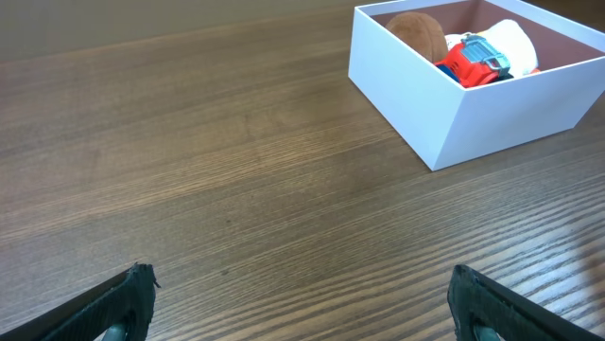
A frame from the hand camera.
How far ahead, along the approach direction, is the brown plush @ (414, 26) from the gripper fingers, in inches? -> approx. 11.3 inches
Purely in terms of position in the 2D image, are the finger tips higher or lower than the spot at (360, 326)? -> higher
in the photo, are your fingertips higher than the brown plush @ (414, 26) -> no
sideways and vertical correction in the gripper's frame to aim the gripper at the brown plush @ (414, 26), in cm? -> right 11.8 centimetres, up 6.7 centimetres
